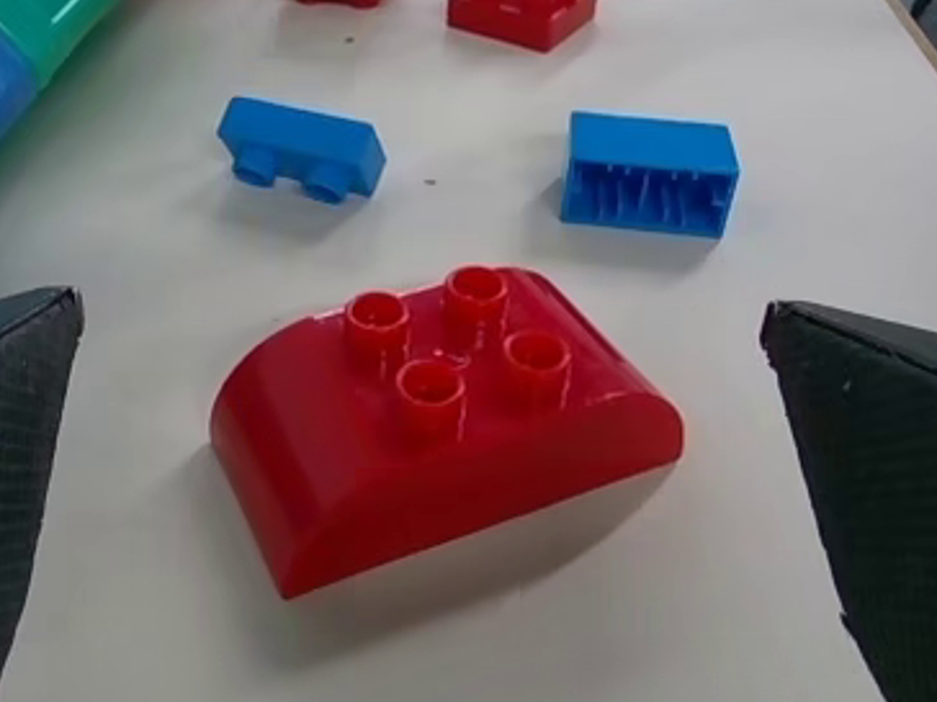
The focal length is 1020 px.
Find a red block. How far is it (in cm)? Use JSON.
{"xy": [392, 428], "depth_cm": 13.6}
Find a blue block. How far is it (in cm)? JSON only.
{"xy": [644, 173], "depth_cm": 20.1}
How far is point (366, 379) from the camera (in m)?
0.14
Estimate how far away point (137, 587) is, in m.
0.14
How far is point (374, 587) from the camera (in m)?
0.14
